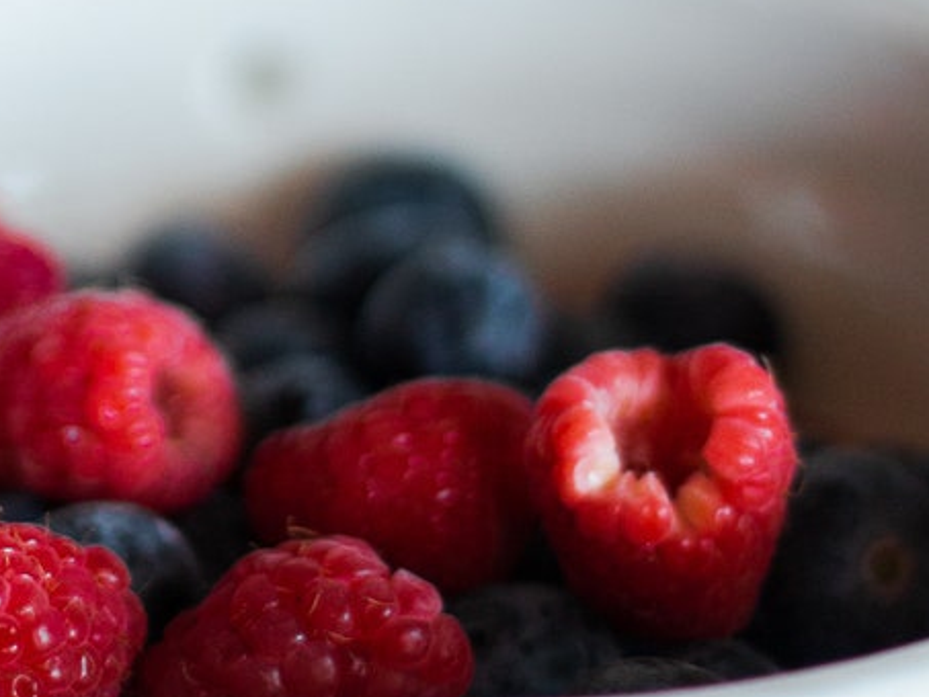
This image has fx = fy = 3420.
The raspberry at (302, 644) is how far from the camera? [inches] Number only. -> 7.9
